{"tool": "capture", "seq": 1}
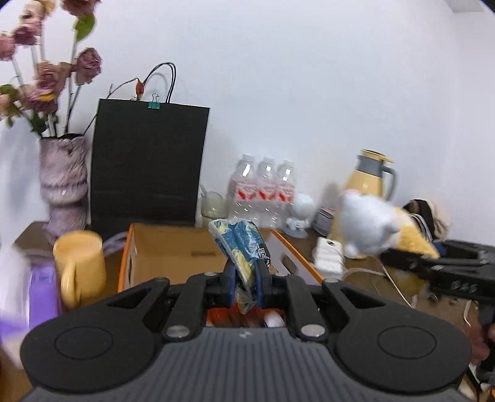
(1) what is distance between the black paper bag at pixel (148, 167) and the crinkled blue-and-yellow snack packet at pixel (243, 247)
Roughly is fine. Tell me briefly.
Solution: ~0.40 m
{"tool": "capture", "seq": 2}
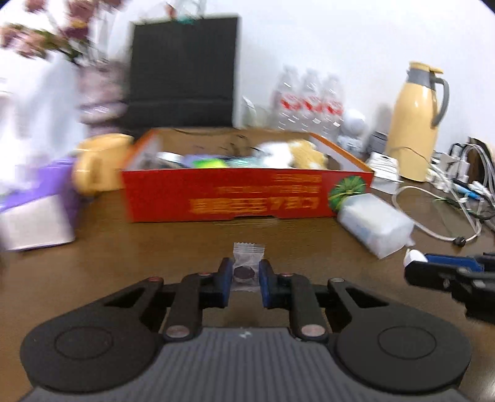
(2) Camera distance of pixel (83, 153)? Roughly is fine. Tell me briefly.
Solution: Roughly 0.29 m.
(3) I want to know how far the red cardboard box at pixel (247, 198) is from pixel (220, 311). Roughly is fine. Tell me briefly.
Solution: Just about 0.14 m.
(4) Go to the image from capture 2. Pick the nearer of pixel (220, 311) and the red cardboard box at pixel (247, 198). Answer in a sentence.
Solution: That's pixel (220, 311).
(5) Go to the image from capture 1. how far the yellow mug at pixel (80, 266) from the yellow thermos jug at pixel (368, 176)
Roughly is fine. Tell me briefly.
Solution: About 0.69 m.
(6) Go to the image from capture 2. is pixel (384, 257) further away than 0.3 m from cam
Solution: no
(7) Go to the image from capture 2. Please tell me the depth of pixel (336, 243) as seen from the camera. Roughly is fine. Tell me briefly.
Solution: Looks like 0.26 m.
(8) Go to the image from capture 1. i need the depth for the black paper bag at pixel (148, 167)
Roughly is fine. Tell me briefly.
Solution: 0.46 m, roughly.
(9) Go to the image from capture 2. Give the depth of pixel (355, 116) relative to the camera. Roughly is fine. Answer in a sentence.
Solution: It's 0.55 m away.
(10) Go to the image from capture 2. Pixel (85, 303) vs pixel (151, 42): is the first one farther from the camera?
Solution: no
